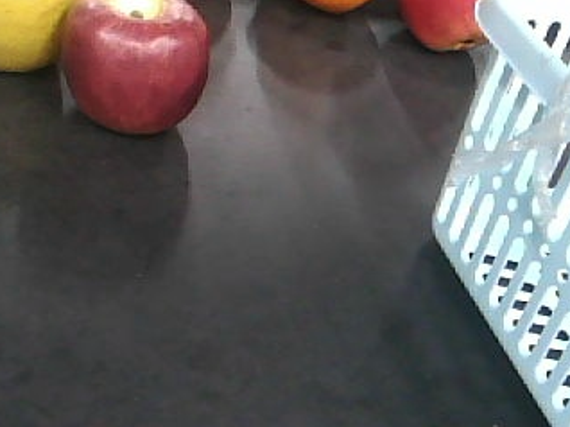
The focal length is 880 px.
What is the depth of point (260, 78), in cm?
59.8
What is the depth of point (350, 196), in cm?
53.1
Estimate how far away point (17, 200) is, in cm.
44.4
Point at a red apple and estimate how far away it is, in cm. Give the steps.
Pixel: (135, 43)
Edge pixels: (60, 58), (208, 58)
Apparent size = 208 - 60 = 148 px
True size ≈ 7.8 cm
Depth = focal length * true size / apparent size = 880 * 7.8 / 148 = 46.4 cm
